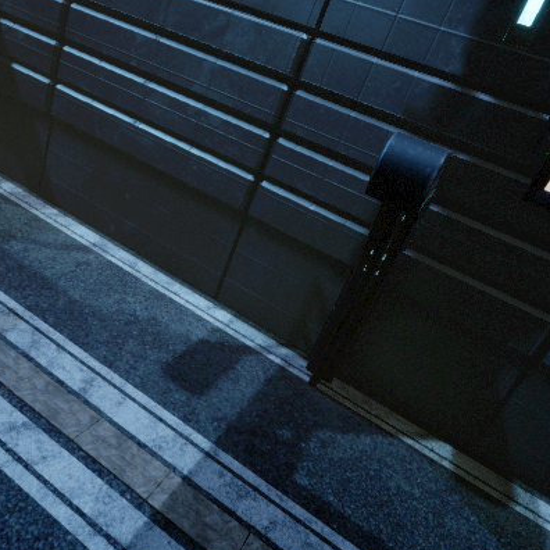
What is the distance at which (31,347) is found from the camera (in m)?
6.85

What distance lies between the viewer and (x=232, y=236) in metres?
9.85

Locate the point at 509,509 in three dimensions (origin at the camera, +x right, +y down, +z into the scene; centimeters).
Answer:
(392, 395, 810)

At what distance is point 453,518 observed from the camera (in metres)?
7.35

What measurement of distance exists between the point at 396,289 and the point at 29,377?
6.43 meters

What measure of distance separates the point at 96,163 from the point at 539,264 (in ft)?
31.9

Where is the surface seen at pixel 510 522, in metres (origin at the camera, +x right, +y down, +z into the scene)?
(3.80, 4.03, 7.81)

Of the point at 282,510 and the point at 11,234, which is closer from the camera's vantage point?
the point at 282,510

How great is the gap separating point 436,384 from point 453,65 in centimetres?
578

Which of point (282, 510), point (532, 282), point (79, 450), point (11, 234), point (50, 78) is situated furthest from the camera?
point (50, 78)

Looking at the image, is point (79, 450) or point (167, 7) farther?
point (167, 7)

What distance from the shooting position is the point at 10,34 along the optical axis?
1053 cm

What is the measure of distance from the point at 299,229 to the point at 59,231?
598 centimetres

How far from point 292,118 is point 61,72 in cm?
610

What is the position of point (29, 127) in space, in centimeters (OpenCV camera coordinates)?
(-663, -400, 1130)

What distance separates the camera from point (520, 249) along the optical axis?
771 centimetres

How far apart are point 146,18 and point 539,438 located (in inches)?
444

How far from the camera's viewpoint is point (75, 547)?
467 cm

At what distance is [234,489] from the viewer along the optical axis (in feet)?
20.1

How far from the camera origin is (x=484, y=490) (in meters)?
8.26

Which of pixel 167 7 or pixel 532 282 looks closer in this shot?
pixel 532 282

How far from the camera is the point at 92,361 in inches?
280

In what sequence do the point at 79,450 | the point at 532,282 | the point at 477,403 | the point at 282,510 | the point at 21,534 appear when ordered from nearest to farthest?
the point at 21,534, the point at 79,450, the point at 282,510, the point at 532,282, the point at 477,403
